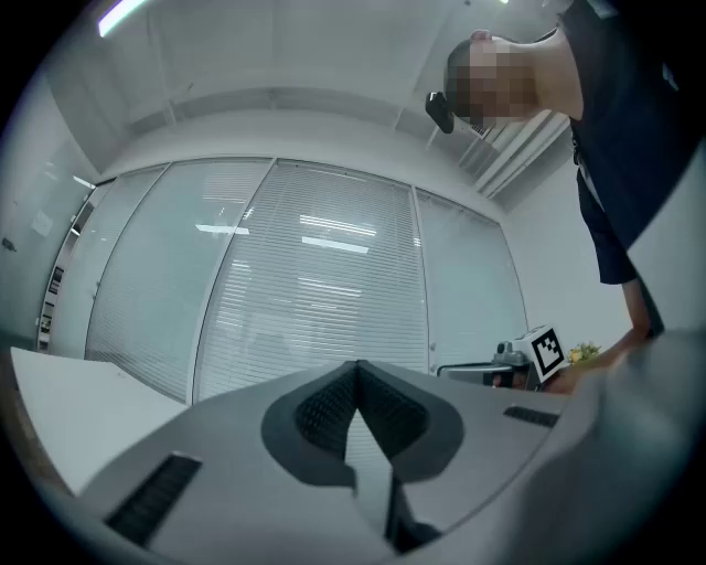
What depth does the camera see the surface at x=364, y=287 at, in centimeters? 76cm
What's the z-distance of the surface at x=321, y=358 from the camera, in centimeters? 62cm
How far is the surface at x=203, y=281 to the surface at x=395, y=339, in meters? 0.93m
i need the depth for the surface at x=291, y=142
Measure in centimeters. 104cm
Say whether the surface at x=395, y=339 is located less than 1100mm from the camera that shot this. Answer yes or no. yes
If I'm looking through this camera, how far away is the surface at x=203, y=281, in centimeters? 63cm
